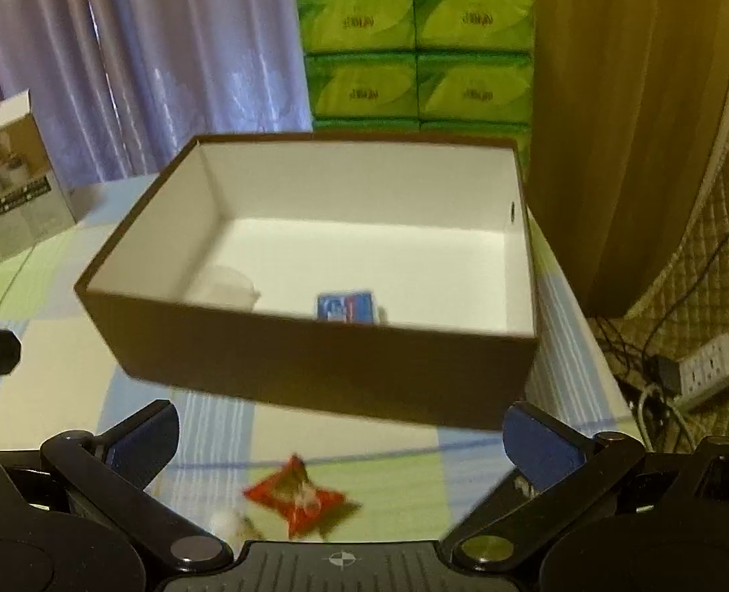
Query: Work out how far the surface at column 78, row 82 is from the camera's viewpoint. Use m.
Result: 1.223 metres.
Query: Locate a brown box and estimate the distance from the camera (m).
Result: column 315, row 364, 0.342 metres
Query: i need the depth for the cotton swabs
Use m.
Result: I'd need a view that shows the cotton swabs, and this one doesn't.
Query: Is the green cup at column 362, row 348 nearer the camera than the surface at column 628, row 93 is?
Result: I can't answer that: there isn't a green cup in the photo.
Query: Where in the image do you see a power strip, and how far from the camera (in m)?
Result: column 708, row 362, 0.634 metres
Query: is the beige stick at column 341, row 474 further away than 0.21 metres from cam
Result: I don't see the beige stick anywhere in the frame.
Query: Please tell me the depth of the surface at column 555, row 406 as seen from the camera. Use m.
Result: 0.384 metres.
